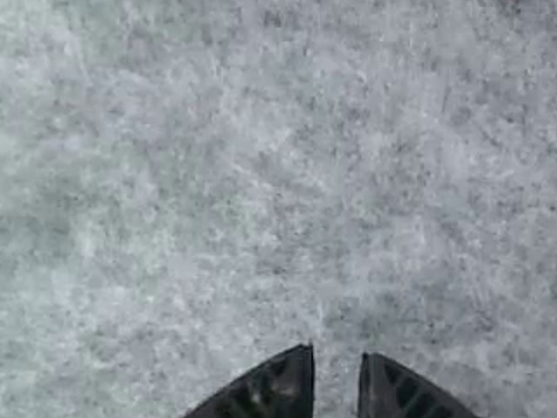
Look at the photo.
the point at (18, 175) camera depth (cm) = 14.6
the point at (369, 289) depth estimate (cm) = 14.2
the point at (486, 49) depth value (cm) = 14.8
which nearer the point at (372, 386) vs the point at (391, 95) = point at (372, 386)
distance from camera to the point at (94, 30) (cm) = 14.9
the point at (550, 389) z-depth (cm) = 13.9
